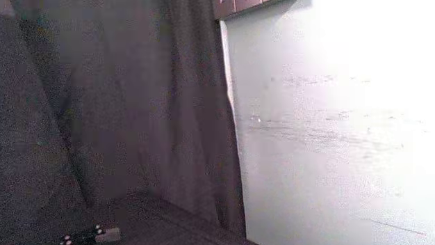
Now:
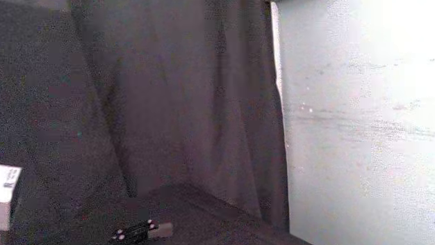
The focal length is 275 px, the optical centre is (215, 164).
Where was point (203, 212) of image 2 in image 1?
[158, 218]
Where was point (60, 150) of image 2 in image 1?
[10, 160]
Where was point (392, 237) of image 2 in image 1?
[332, 234]
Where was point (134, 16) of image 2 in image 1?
[88, 29]
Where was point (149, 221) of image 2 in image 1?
[97, 227]
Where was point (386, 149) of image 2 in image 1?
[323, 155]
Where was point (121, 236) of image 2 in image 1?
[68, 242]
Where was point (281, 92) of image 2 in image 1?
[233, 104]
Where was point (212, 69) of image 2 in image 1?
[167, 81]
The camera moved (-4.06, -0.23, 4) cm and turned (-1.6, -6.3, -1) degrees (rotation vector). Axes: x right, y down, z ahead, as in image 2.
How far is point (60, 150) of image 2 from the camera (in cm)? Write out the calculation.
Same point in image 1: (10, 160)
Lens distortion: small
Without the rotation = (10, 160) rotated by (1.6, 6.3, 1) degrees = (54, 150)
Disparity in x = 54 − 60 = -6 px, too small to triangulate
Estimated depth ≈ 68.7 cm
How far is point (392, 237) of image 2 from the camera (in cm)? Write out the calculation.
Same point in image 1: (332, 234)
Lens distortion: small
Without the rotation = (332, 234) rotated by (1.6, 6.3, 1) degrees = (367, 232)
Disparity in x = 367 − 392 = -25 px
Pixels from centre = 367 − 215 = 152 px
Depth = (focal length × move right − pixels from centre × move ahead) / disparity = (275 × (-4.06) − 152 × 4) / (-25) = (-1116.5 − 608) / (-25) = -1724.5 / (-25) = 69.0 cm
